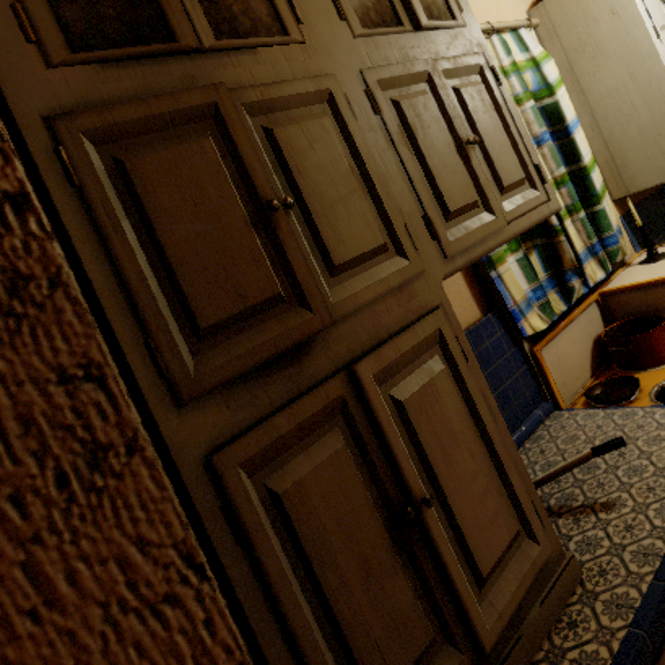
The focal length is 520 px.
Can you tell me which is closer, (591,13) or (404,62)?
(404,62)

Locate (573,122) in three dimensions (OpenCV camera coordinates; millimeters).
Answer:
(1164, -1024, 2411)

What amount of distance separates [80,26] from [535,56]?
2276 millimetres

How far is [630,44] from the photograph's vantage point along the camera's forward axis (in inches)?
93.1

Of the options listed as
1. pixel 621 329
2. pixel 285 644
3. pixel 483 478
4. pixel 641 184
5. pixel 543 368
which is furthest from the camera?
pixel 641 184

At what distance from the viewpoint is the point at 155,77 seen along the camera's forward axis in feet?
2.78

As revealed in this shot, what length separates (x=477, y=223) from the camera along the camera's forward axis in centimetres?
126

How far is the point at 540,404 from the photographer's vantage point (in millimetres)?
2061

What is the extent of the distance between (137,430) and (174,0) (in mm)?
758

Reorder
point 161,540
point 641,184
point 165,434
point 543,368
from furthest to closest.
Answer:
1. point 641,184
2. point 543,368
3. point 165,434
4. point 161,540

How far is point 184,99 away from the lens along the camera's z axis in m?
0.84

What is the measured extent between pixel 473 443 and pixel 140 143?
0.86 metres

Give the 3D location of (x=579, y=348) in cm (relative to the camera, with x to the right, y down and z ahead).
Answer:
(105, 5, 224)

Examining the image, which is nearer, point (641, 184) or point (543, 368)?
point (543, 368)

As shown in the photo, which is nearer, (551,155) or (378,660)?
(378,660)

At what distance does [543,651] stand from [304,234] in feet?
3.11

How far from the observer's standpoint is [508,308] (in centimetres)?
202

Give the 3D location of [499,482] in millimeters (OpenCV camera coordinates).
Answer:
(360, 312, 1172)

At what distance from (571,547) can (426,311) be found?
0.71 metres

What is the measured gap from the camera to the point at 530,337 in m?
2.12

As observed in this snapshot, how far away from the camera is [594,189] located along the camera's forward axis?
2446mm

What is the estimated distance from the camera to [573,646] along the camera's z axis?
110 centimetres

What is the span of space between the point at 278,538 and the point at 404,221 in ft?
2.20
